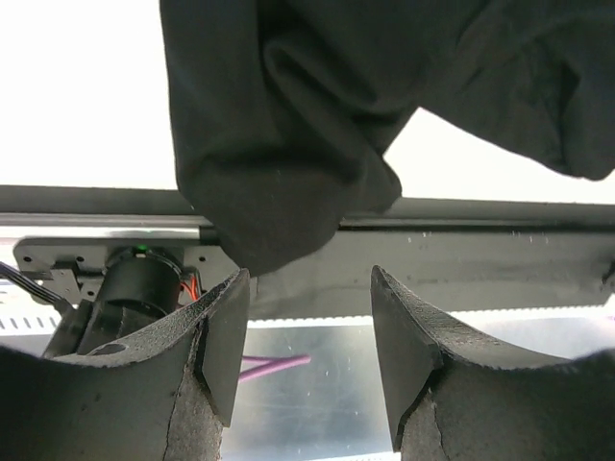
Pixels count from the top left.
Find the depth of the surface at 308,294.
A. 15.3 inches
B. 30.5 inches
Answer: A
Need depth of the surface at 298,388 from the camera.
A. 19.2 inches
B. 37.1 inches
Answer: A
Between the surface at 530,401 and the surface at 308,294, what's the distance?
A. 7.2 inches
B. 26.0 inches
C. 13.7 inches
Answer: C
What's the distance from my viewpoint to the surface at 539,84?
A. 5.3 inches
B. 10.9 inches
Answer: B
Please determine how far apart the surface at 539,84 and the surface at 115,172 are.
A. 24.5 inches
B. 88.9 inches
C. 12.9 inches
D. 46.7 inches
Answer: C
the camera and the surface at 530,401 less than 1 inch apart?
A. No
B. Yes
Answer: A
